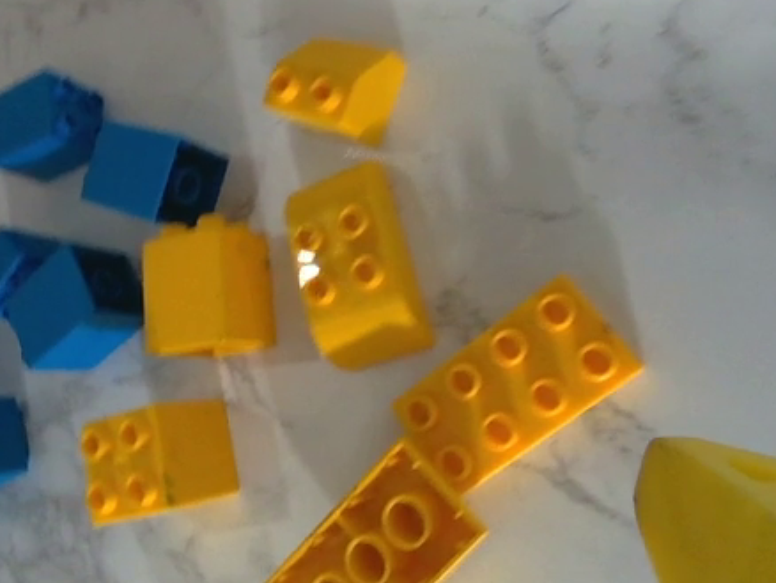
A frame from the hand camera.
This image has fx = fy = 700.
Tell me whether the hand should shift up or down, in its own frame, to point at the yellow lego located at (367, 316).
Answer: Down.
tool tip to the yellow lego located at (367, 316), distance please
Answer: 0.116 metres.
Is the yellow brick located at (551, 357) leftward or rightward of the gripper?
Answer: Right.
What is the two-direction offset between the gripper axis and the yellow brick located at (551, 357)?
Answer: Right: 0.069 metres, down: 0.044 metres.
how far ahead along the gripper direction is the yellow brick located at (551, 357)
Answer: 0.083 metres.
